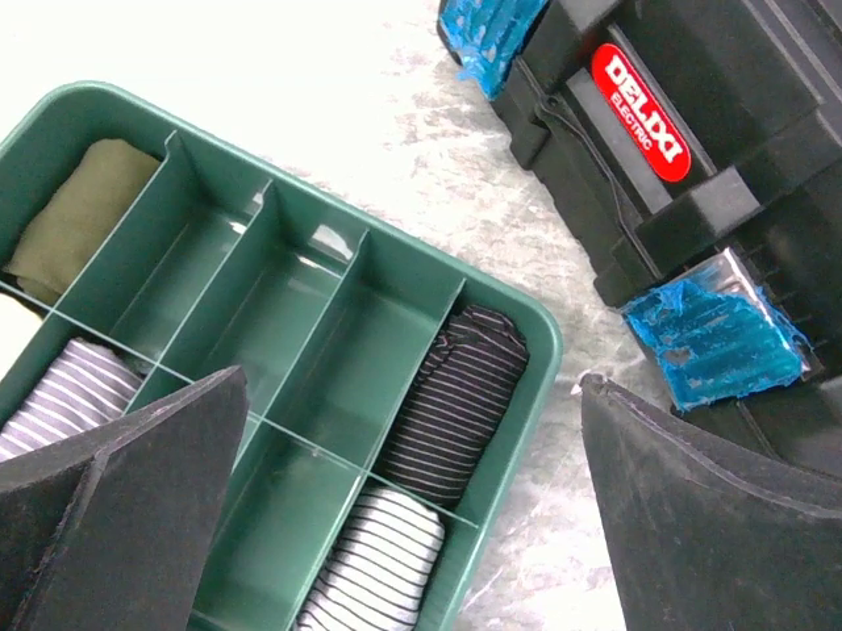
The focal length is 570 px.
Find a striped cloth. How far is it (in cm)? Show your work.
Pixel: (369, 588)
Endpoints: (331, 552), (421, 595)
Apparent size = √((421 − 331)² + (595 − 552)²) = 100 px
Physical size ≈ 5.0 cm
Depth = focal length × physical size ÷ apparent size = 570 × 5.0 ÷ 100 = 28.5 cm
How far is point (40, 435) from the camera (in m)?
0.276
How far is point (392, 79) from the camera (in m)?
0.433
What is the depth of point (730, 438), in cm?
29.7
